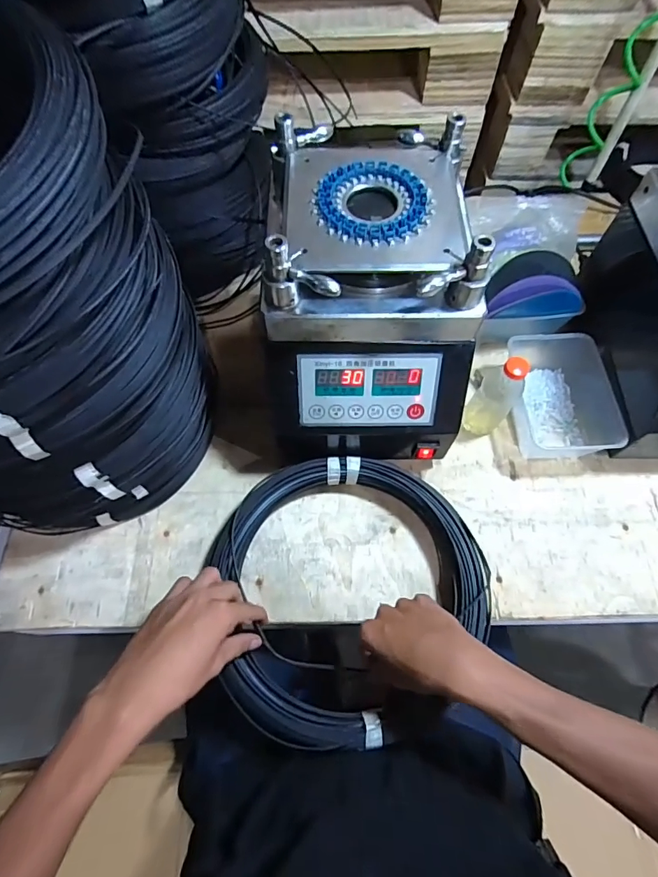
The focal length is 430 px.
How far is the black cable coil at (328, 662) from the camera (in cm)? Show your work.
Edge pixels: (346, 457), (346, 749)
Actual size: about 33.8 cm
Size in pixels = 749 - 457 = 292 px
Depth = focal length * actual size / size in pixels = 430 * 33.8 / 292 = 49.8 cm
